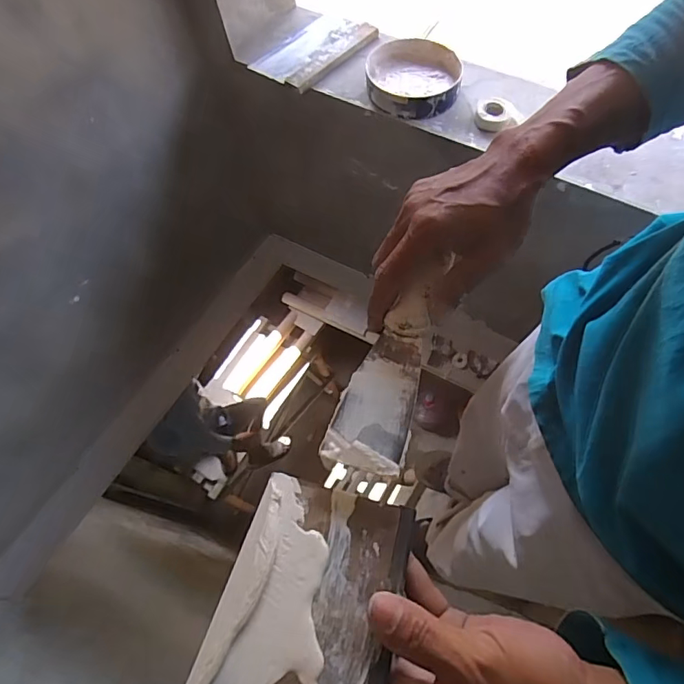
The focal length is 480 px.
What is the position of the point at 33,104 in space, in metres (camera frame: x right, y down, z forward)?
(-0.388, -0.309, 0.634)

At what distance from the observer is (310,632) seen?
0.264 m

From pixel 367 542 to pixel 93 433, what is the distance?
1.030 meters

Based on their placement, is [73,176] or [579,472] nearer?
[579,472]

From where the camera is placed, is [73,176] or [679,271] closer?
[679,271]

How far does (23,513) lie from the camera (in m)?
1.042

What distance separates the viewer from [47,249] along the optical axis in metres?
0.797

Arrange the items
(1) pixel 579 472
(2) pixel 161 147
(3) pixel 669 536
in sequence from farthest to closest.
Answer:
(2) pixel 161 147 > (1) pixel 579 472 > (3) pixel 669 536

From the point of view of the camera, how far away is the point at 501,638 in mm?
244

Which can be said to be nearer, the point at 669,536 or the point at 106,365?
the point at 669,536

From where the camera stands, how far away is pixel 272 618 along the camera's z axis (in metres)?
0.265

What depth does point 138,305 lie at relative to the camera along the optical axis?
112.9cm

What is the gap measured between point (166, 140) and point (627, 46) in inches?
30.59

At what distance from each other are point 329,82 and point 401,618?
741mm

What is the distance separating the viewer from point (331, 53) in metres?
0.754

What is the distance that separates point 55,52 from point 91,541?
172.7 cm

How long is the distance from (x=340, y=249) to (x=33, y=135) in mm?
705

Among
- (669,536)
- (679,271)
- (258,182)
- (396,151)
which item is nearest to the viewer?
(679,271)

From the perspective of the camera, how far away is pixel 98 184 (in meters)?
0.808

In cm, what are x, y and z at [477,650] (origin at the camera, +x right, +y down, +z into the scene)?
(6.5, 14.1, 23.8)

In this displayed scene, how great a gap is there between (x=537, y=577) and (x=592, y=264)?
13.64 inches

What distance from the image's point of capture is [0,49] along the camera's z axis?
563 millimetres

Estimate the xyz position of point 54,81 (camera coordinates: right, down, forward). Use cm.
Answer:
(-36.8, -34.4, 63.8)
